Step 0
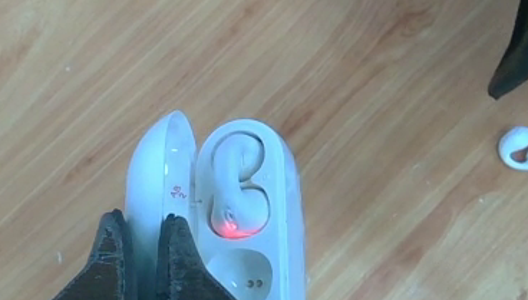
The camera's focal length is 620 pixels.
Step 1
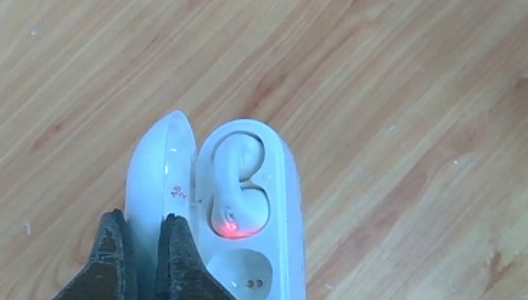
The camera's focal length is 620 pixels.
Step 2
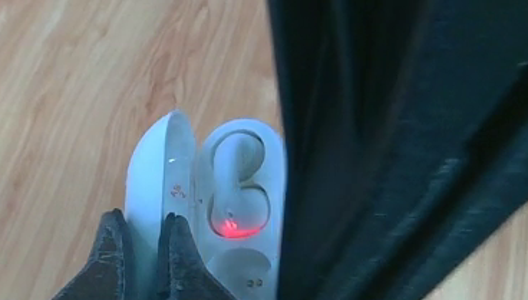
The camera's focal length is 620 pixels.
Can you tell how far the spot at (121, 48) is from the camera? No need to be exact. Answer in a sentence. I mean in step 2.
Relative to the camera, the spot at (121, 48) sits at a depth of 47 centimetres.
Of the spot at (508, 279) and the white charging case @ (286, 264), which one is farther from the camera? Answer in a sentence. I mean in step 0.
In terms of distance to the camera, between the white charging case @ (286, 264) and the spot at (508, 279) the larger belongs to the spot at (508, 279).
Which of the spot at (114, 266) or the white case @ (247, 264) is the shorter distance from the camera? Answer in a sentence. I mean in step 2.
Between the spot at (114, 266) and the white case @ (247, 264), the one that comes first in depth is the spot at (114, 266).
